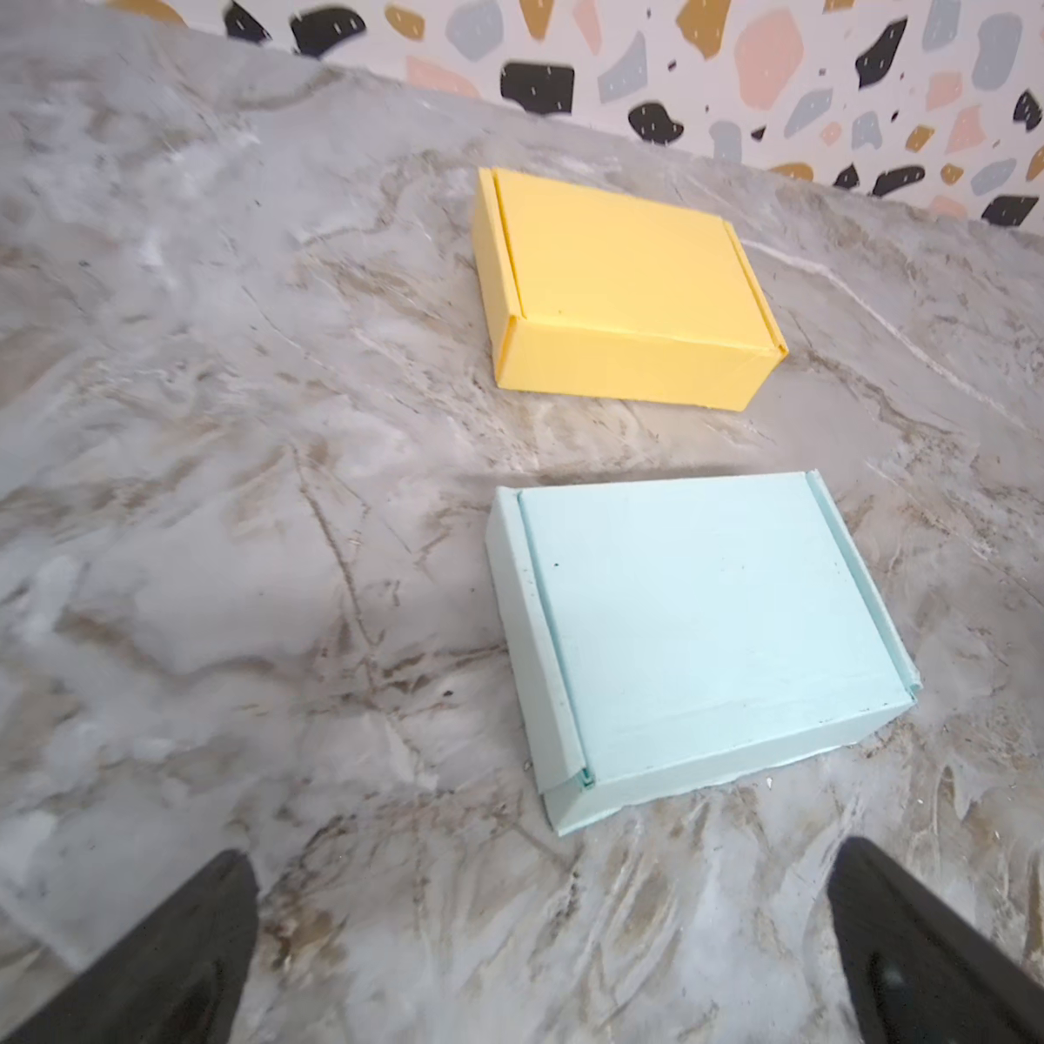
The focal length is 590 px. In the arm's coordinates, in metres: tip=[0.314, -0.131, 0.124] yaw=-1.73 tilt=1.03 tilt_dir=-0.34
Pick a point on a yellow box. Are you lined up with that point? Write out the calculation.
Yellow box: pixel (624, 302)
Spot straight below the gripper: (434, 909)
Offset right in the picture ≈ 0.066 m
Offset up in the picture ≈ 0.238 m
Picture right, in the arm's axes = (cos(yaw), sin(yaw)) = (cos(-1.73), sin(-1.73)) = (-0.159, -0.987)
Picture up, in the arm's axes = (-sin(yaw), cos(yaw)) = (0.987, -0.159)
Move = offset right · picture right + offset up · picture up = 0.066 · (-0.159, -0.987) + 0.238 · (0.987, -0.159) = (0.224, -0.103) m
Goal = tip + move = (0.314, -0.131) + (0.224, -0.103) = (0.538, -0.234) m
Length of the move = √(0.224² + (-0.103)²) = 0.247 m
Lined up (within 0.02 m)? 0.247 ≥ 0.02, so no
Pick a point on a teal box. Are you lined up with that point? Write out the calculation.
Teal box: pixel (711, 658)
Spot straight below the gripper: (434, 909)
Offset right in the picture ≈ 0.089 m
Offset up in the picture ≈ 0.073 m
Picture right, in the arm's axes = (cos(yaw), sin(yaw)) = (cos(-1.73), sin(-1.73)) = (-0.159, -0.987)
Picture up, in the arm's axes = (-sin(yaw), cos(yaw)) = (0.987, -0.159)
Move = offset right · picture right + offset up · picture up = 0.089 · (-0.159, -0.987) + 0.073 · (0.987, -0.159) = (0.058, -0.099) m
Goal = tip + move = (0.314, -0.131) + (0.058, -0.099) = (0.372, -0.230) m
Length of the move = √(0.058² + (-0.099)²) = 0.115 m
Lined up (within 0.02 m)? 0.115 ≥ 0.02, so no
